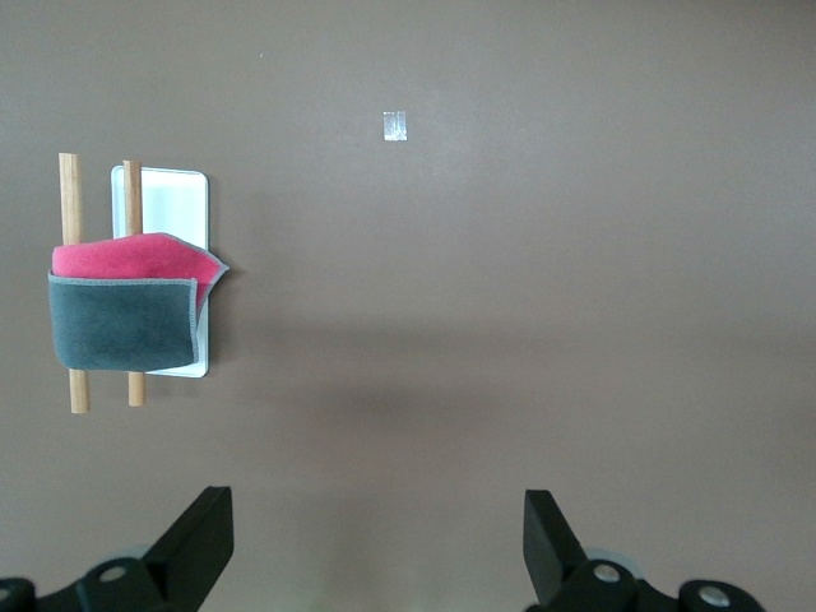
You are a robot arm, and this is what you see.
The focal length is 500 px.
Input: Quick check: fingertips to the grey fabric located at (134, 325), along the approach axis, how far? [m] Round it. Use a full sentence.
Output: Moving straight along its axis, the tool tip reaches the level of the grey fabric located at (134, 325) after 0.31 m.
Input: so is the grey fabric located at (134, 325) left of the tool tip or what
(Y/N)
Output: Y
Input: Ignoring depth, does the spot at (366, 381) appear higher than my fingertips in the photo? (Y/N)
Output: Y.
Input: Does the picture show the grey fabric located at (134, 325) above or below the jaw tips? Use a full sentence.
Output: The grey fabric located at (134, 325) appears above the jaw tips in the picture.
